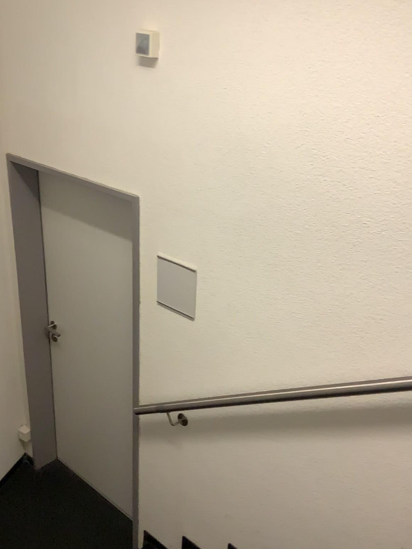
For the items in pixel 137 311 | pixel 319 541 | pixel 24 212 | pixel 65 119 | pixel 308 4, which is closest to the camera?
pixel 308 4

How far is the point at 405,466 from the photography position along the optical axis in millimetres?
1828

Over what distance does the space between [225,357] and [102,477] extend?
163 centimetres

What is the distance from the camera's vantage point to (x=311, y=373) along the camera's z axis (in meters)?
1.99

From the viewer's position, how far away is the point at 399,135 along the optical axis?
60.2 inches

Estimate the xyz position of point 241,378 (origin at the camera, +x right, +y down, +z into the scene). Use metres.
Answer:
(0.14, 0.40, 2.20)

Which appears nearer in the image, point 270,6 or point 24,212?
point 270,6

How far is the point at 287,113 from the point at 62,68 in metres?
1.13

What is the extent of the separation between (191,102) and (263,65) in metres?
0.33

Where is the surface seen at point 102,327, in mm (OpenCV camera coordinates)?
(-543, 279, 2976)

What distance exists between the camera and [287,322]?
1.98 meters

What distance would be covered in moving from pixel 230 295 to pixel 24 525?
6.78ft

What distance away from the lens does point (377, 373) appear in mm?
1800

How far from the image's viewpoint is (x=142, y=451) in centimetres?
281

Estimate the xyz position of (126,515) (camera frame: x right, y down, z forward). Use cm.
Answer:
(-45, 137, 327)

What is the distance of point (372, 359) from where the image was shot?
5.90 feet

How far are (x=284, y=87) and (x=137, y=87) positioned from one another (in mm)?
657

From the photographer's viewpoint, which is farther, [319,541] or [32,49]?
[32,49]

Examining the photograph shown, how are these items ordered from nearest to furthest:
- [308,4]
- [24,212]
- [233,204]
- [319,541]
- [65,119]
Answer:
[308,4], [233,204], [319,541], [65,119], [24,212]

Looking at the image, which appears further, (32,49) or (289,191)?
(32,49)

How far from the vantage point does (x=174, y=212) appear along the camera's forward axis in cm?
218

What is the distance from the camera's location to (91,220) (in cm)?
278

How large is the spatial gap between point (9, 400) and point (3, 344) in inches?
14.9
